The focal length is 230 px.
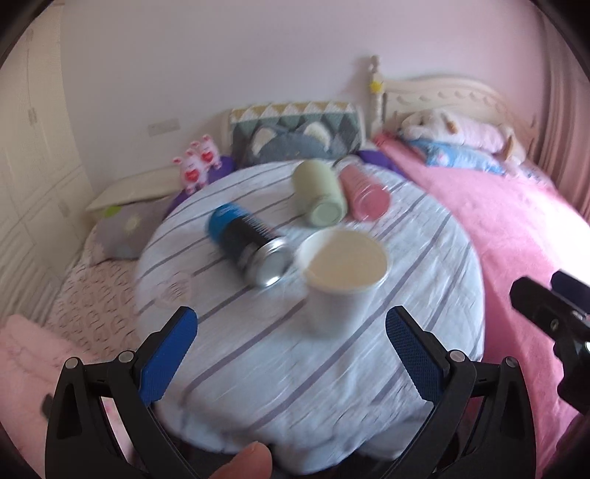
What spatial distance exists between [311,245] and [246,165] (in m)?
0.97

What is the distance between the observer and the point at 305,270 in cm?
16.6

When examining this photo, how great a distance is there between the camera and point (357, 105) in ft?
3.54

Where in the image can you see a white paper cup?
[341,280]

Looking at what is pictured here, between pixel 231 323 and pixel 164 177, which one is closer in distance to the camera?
pixel 231 323

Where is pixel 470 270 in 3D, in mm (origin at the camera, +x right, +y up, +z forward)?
(261, -40, 250)

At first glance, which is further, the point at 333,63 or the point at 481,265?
the point at 333,63

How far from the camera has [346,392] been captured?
16.6 cm

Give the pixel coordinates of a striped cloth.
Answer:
[424, 295]

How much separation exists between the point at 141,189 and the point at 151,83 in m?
0.71

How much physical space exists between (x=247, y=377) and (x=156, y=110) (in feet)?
5.17

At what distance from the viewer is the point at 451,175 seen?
2.663ft

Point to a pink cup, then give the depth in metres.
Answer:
(363,195), 0.322 metres

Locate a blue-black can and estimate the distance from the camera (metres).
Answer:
(251, 247), 0.235 metres

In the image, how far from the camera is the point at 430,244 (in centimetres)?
29.5

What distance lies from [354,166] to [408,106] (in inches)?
44.47

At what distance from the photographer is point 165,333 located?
0.08 meters

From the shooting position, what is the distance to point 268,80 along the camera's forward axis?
3.396ft

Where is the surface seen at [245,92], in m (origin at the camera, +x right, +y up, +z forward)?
(-0.253, 0.861, 1.080)

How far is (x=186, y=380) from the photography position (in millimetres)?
181

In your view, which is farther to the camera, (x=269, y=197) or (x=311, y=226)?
(x=269, y=197)

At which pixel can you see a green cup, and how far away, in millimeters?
[321,195], 313 millimeters
